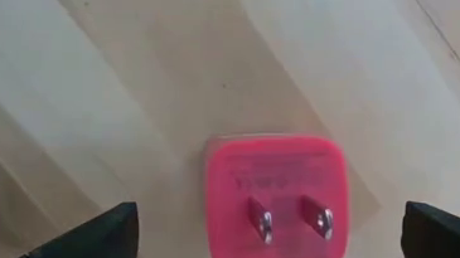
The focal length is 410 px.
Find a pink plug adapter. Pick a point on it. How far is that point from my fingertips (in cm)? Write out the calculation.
Where the fingertips would meet: at (281, 222), depth ~ 10.9 cm
Pink plug adapter: at (277, 205), depth ~ 9.7 cm
Forward = object depth - fingertip depth = 9.7 - 10.9 = -1.2 cm
Right of the fingertips ~ -0.2 cm
Down from the fingertips ~ -0.6 cm
Straight-line distance = sqrt(forward**2 + right**2 + down**2) = sqrt((-1.2)**2 + (-0.2)**2 + (-0.6)**2) = 1.4 cm
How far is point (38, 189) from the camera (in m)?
0.128
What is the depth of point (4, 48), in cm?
12.3
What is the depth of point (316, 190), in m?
0.098
